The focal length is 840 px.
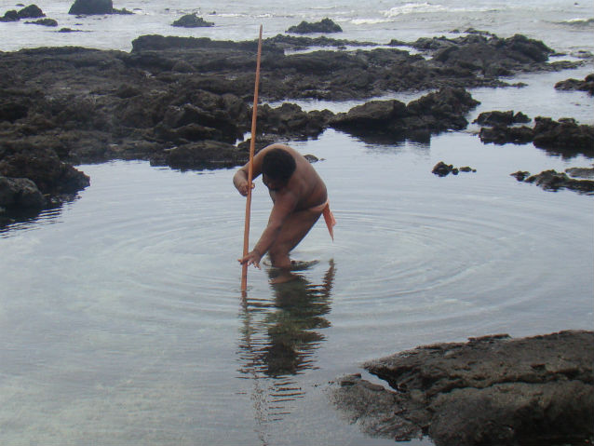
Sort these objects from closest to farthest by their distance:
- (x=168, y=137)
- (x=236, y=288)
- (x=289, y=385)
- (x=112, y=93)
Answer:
(x=289, y=385) → (x=236, y=288) → (x=168, y=137) → (x=112, y=93)

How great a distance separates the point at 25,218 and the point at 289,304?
427 centimetres

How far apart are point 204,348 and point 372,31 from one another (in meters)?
40.5

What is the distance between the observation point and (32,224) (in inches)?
371

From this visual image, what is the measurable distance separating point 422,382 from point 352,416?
18.2 inches

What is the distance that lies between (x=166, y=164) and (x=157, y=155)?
59 centimetres

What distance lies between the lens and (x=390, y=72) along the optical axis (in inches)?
919

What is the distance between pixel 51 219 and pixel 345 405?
5906mm

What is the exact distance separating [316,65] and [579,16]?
24021 millimetres

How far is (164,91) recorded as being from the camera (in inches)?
696

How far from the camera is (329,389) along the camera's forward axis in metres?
5.04

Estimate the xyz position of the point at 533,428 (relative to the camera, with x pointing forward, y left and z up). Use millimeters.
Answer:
(4270, -1207, -1048)

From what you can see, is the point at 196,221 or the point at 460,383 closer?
the point at 460,383

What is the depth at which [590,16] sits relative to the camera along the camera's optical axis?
142 feet

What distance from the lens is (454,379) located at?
4.62 metres

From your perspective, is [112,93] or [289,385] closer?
[289,385]

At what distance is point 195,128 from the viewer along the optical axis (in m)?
14.4

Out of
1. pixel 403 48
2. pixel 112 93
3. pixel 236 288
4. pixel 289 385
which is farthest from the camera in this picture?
pixel 403 48

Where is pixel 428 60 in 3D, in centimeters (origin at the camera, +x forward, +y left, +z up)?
(2794, -439, 543)

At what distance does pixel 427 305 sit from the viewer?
6645 millimetres

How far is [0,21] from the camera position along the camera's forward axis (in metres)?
47.0

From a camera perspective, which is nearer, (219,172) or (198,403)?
(198,403)

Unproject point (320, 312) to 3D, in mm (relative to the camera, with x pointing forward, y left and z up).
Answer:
(6633, -188, -707)
